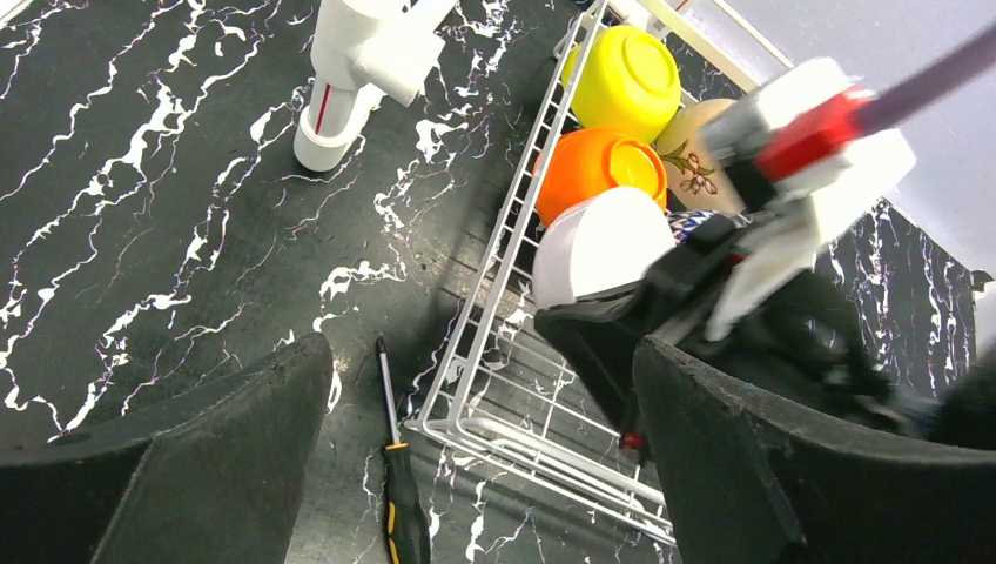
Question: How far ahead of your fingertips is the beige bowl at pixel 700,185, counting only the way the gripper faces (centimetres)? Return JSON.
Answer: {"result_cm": 27.4}

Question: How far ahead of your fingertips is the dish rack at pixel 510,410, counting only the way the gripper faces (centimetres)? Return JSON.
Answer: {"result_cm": 9.5}

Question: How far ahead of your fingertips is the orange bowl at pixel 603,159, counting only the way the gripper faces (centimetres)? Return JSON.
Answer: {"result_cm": 22.0}

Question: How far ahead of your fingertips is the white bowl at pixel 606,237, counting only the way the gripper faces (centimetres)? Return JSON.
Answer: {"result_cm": 11.9}

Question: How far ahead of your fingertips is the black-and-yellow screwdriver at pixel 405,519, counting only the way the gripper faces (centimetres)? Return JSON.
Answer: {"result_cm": 0.8}

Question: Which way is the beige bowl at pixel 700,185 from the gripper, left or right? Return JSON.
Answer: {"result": "right"}

